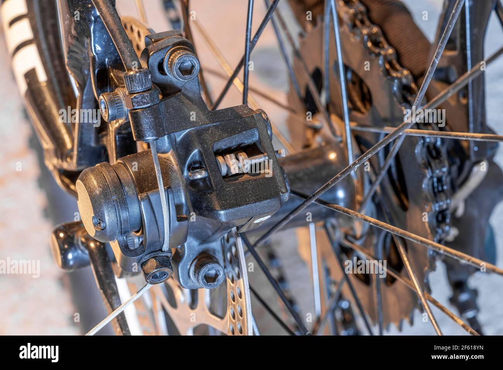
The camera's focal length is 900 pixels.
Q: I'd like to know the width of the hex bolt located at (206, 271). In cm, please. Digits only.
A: 1.2
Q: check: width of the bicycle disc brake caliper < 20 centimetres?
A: Yes
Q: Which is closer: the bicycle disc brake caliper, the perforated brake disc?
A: bicycle disc brake caliper
